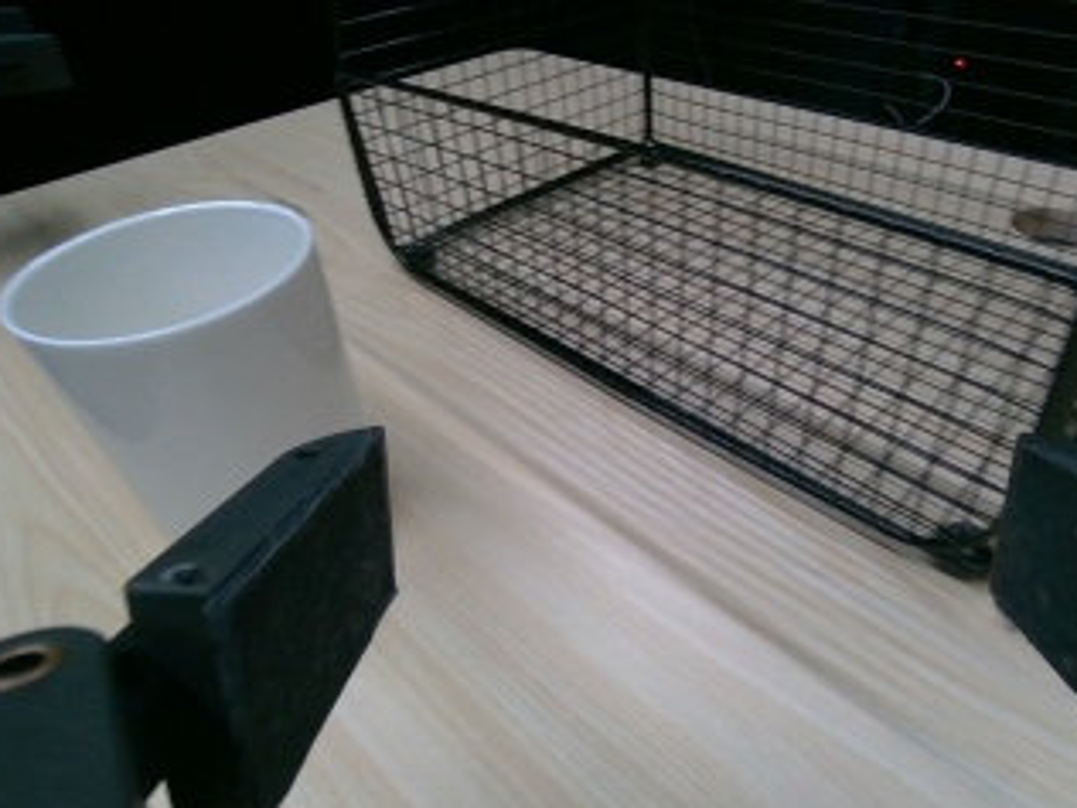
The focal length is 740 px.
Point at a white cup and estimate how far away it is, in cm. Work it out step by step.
Location: (165, 339)
Edges: (79, 413), (319, 270)
Apparent size = √((319 - 79)² + (413 - 270)²) = 279 px
Actual size ≈ 6.4 cm
Distance = focal length · actual size / apparent size = 740 · 6.4 / 279 = 17.0 cm
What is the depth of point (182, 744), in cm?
6.1
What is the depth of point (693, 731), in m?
0.195
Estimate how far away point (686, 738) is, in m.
0.193
